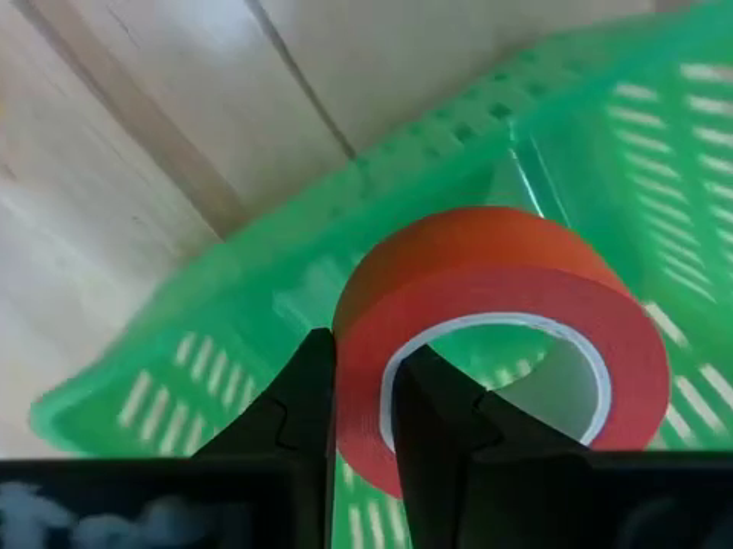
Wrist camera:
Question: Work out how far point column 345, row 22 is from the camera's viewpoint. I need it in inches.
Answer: Around 4.5 inches.

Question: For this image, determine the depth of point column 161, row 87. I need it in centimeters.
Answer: Around 11.6 centimeters.

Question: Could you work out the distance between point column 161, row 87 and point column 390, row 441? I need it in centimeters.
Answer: Around 9.7 centimeters.

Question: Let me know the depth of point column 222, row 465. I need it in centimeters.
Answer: Around 3.4 centimeters.

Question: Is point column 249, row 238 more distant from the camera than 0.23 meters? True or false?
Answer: False.

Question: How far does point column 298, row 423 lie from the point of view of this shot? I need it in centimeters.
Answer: Around 6.6 centimeters.

